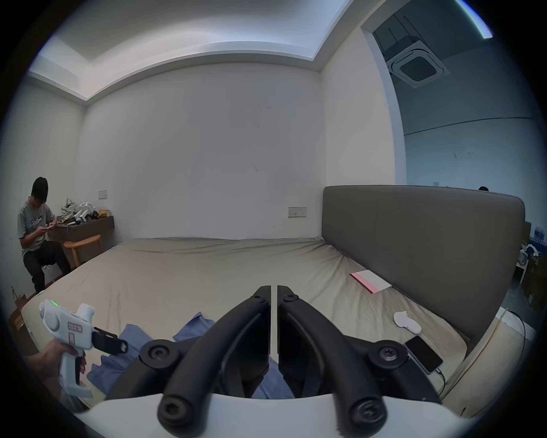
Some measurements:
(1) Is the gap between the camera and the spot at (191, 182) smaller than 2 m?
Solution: yep
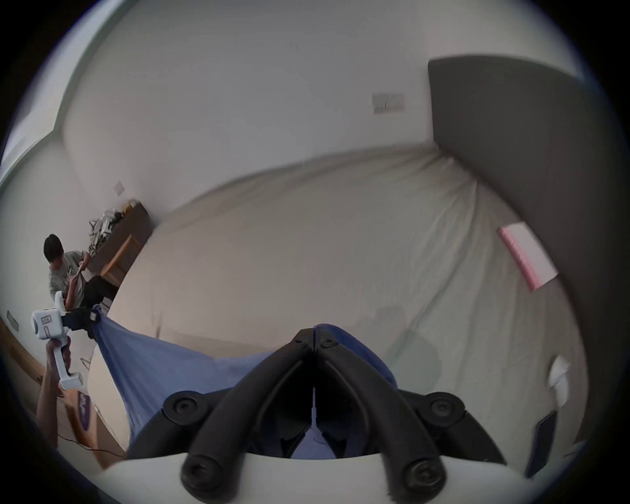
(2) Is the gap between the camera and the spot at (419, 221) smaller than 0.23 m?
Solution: nope
